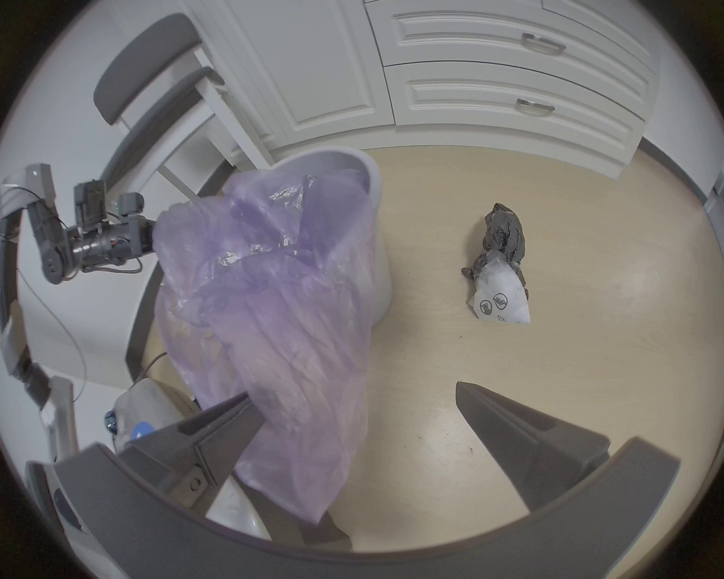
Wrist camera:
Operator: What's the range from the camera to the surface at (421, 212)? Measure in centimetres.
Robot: 42.9 cm.
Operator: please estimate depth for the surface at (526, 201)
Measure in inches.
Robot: 14.3 in.
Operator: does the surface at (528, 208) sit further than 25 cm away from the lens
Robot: Yes.
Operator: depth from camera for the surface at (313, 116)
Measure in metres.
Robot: 0.504 m.
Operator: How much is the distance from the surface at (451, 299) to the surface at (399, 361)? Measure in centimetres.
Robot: 14.4 cm.
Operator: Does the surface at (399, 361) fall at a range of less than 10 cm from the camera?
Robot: No.
